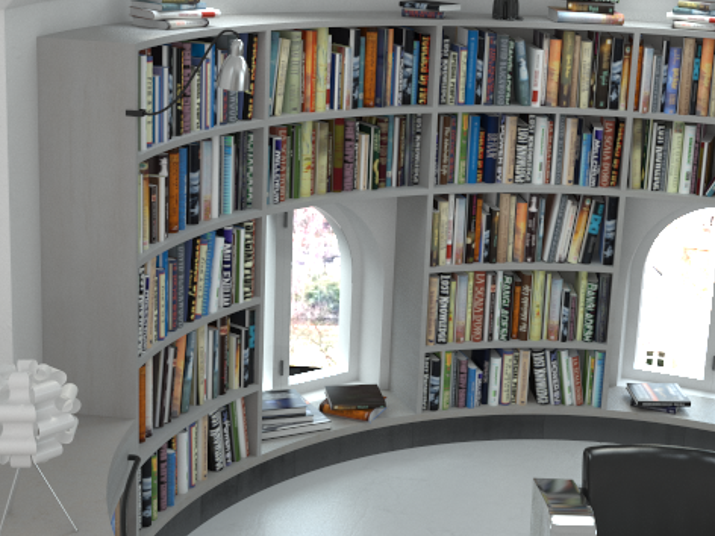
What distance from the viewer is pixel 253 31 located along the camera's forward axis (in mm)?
5363

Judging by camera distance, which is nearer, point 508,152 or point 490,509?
point 490,509

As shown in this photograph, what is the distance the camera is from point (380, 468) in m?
6.26

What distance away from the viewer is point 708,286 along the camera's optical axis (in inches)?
1203

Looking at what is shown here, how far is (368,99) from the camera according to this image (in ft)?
19.5

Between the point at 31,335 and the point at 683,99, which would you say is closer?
the point at 31,335

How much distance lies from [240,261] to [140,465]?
0.98 metres

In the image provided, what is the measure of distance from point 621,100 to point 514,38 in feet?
1.91

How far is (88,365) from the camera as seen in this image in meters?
4.94

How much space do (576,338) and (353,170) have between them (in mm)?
1436

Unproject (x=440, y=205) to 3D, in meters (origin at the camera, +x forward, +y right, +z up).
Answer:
(6.23, 0.38, 0.29)

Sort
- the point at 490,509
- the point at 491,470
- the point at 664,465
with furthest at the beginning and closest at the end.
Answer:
the point at 491,470 > the point at 490,509 > the point at 664,465

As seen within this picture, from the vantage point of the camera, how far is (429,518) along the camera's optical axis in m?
5.79

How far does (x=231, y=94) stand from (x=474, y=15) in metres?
1.41

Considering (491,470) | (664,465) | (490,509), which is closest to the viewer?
(664,465)

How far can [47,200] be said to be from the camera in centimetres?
479

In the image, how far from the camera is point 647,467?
474cm

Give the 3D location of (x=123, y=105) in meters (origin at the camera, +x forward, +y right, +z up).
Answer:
(4.65, -0.80, 0.56)

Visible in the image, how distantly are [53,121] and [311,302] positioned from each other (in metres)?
22.5

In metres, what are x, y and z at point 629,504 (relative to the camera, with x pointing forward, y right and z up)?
(4.70, 0.96, -0.83)

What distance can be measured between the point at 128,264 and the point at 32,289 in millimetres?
341

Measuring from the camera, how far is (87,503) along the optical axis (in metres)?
4.30
